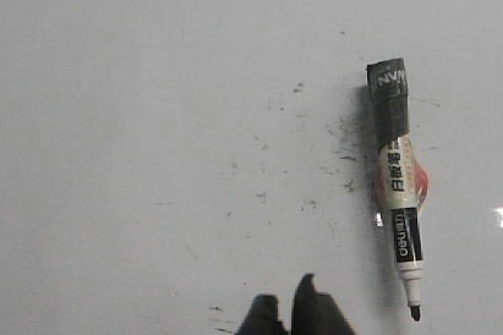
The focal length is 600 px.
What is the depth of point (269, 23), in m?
0.355
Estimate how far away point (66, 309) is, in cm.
34.9
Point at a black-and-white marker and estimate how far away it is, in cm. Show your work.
Position in the image: (399, 198)
Edge pixels: (393, 59), (409, 309)
Size in pixels = sqrt((409 - 393)**2 + (309 - 59)**2) = 251 px
Actual size ~ 13.2 cm
Distance from the camera = focal length * actual size / size in pixels = 600 * 13.2 / 251 = 31.6 cm
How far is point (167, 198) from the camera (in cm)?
35.0
